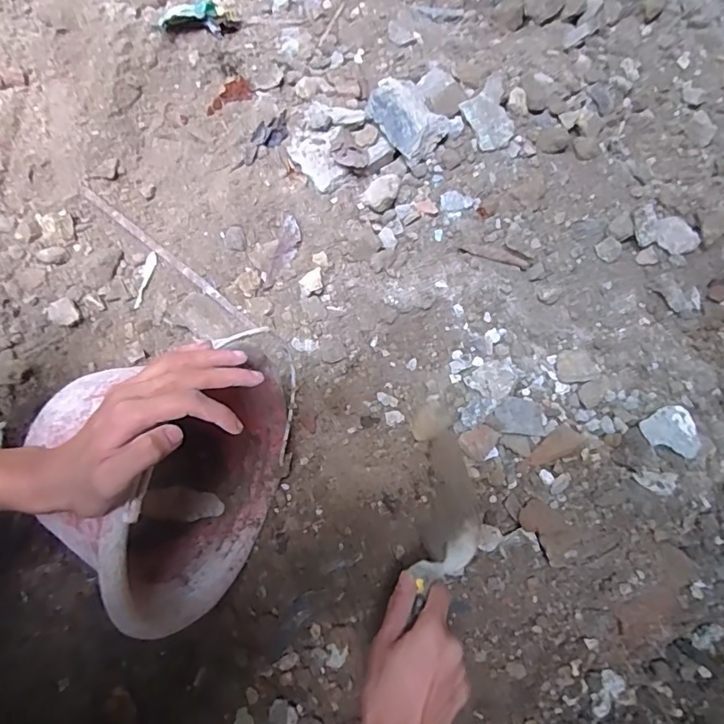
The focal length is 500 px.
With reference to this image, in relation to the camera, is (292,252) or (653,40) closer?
(292,252)

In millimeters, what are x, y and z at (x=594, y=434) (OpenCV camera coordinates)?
(261, 81, 562)

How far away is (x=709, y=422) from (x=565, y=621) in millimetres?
267

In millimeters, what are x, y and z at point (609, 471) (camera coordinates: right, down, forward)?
(266, 118, 538)

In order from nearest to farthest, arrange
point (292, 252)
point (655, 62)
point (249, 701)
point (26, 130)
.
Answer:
point (249, 701) → point (292, 252) → point (26, 130) → point (655, 62)

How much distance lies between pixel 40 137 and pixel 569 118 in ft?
2.52

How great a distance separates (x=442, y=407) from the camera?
0.57 meters

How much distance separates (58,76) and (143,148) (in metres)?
0.17

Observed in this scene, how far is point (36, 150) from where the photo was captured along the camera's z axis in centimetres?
73.0

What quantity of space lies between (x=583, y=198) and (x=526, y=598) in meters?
0.52

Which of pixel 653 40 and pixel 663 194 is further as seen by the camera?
pixel 653 40

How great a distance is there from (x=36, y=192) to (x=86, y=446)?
570 mm

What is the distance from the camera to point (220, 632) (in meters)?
0.53

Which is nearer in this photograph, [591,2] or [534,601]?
[534,601]

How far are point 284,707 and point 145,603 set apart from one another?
0.610 ft

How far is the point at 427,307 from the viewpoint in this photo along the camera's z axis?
2.051 ft

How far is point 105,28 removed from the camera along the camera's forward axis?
744 mm

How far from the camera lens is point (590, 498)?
20.96 inches

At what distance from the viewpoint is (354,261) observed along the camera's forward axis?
650 mm

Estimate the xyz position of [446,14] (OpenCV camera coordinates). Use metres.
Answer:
(0.143, -0.587, 0.845)

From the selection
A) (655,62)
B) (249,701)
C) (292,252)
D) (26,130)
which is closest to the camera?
(249,701)

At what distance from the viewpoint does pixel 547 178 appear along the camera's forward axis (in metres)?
0.70

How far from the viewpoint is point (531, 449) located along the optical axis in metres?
0.56
